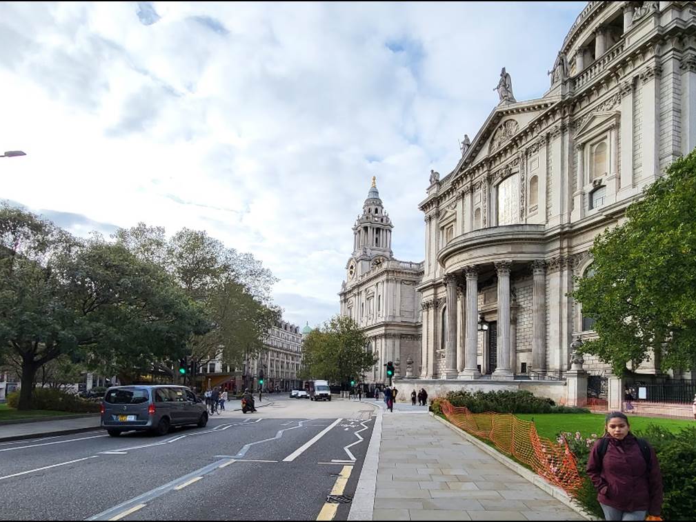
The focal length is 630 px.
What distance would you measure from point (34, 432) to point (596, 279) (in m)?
22.1

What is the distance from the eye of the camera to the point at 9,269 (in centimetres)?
2821

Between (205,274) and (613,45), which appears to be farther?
(205,274)

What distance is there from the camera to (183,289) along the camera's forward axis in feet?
151

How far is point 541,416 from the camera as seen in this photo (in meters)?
25.5

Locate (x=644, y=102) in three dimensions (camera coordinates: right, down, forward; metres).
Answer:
(16.32, -8.73, 35.05)

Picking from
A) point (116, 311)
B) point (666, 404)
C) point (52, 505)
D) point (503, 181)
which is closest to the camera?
point (52, 505)

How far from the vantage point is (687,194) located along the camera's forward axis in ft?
77.4

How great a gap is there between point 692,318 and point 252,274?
42.8 m

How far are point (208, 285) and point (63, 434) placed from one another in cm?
3516

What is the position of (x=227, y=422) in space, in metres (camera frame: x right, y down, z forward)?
(-5.45, 7.33, 28.63)

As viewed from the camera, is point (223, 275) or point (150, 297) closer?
point (150, 297)

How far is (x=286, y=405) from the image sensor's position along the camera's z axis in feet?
175

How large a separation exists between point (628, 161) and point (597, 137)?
15.2 ft

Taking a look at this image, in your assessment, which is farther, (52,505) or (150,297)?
(150,297)

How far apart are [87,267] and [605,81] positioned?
3165 centimetres

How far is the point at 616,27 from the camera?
4981cm

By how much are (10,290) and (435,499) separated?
23.2m

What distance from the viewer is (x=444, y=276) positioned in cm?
4958

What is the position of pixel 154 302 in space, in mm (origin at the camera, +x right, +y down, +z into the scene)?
(-9270, 1982, 30104)

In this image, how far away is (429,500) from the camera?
8861 millimetres

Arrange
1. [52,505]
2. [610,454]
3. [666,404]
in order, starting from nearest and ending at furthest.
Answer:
[610,454]
[52,505]
[666,404]

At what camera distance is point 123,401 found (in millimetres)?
20490
